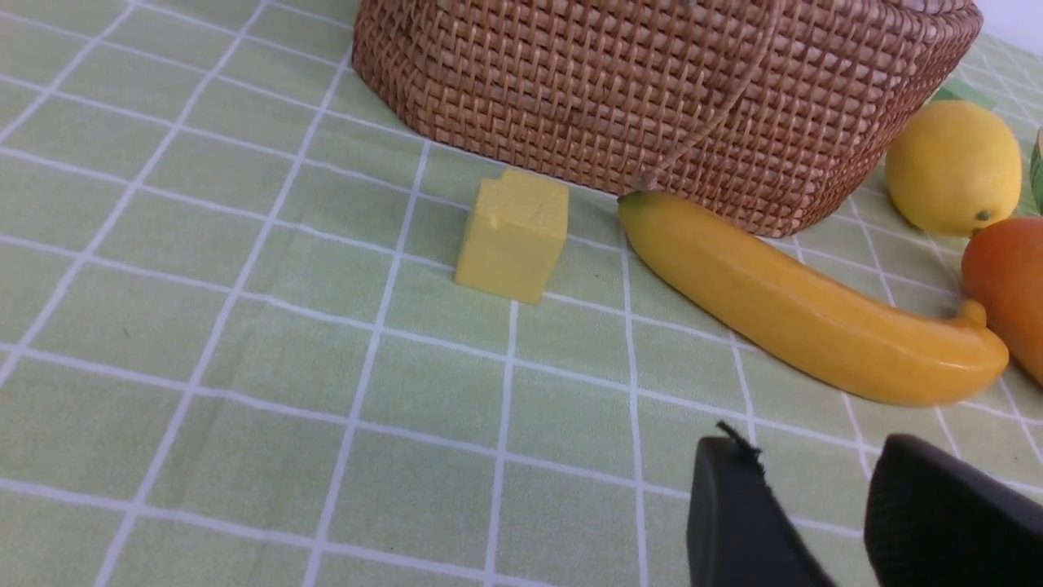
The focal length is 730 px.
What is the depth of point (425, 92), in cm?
31.9
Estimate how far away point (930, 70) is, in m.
0.302
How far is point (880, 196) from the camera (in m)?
0.433
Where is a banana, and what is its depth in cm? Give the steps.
Position in the image: (803, 310)
Opposite edges: (633, 249), (997, 377)
Size in pixels = sqrt((997 - 633)^2 + (377 - 249)^2) = 386 px
True size: about 15.6 cm
Depth = focal length * true size / size in pixels = 730 * 15.6 / 386 = 29.5 cm
